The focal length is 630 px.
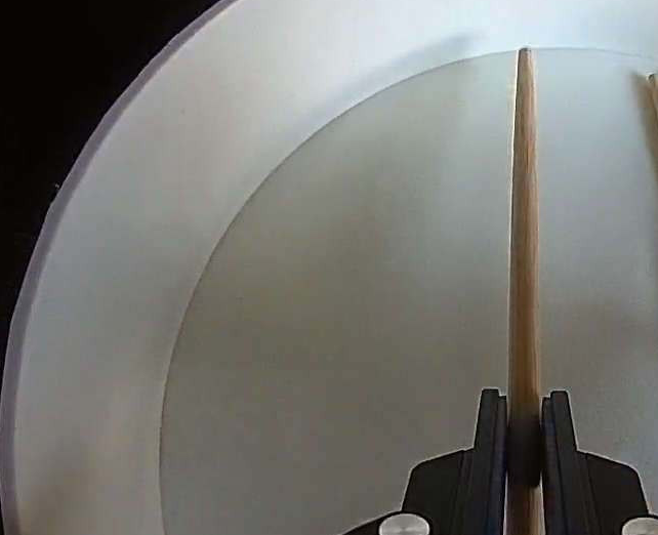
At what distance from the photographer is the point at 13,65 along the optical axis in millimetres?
244

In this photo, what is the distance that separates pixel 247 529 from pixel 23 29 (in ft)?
0.779

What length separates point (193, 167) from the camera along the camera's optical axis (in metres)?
0.149

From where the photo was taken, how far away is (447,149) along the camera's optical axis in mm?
178

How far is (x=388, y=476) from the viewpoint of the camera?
0.144 metres

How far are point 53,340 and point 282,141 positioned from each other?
9.0 centimetres

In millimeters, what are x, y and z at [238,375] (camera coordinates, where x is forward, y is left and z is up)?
(157, 24, -27)

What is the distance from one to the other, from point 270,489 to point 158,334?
0.150 ft

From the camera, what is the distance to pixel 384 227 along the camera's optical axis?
17.0 cm

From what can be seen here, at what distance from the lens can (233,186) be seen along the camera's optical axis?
168mm

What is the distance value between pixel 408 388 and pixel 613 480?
0.232ft

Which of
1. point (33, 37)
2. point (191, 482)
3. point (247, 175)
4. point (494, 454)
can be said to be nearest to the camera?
point (494, 454)

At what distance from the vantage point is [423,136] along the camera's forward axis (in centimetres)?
18.0

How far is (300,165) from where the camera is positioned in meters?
0.179

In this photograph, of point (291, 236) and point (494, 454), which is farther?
point (291, 236)

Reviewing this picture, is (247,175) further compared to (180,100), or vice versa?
(247,175)

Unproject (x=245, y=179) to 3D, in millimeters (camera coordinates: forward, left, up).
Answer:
(171, 24, 23)

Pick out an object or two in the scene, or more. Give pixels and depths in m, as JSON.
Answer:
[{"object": "chopstick", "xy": [524, 223], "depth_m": 0.157}, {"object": "white bowl", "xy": [339, 18], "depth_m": 0.157}]
